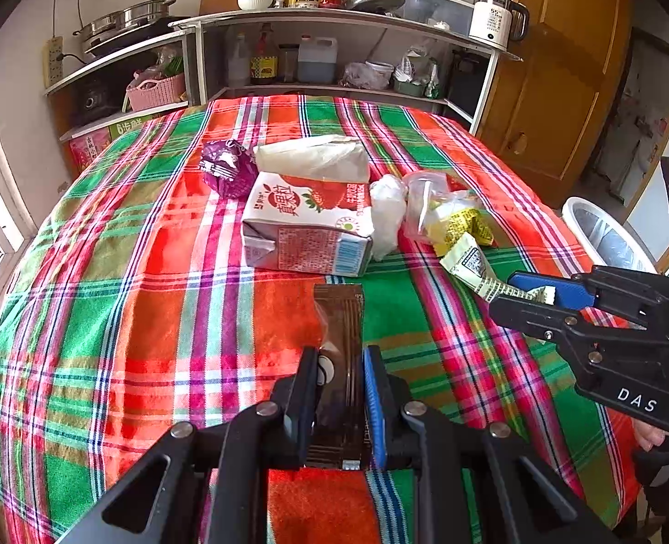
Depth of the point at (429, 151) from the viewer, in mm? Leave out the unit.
304
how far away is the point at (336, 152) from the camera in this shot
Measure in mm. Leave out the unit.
198
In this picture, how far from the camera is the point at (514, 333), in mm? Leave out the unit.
147
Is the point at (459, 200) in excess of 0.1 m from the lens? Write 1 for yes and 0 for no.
1
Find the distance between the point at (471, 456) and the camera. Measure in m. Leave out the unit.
0.06
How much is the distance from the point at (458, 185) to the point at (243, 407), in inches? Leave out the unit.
7
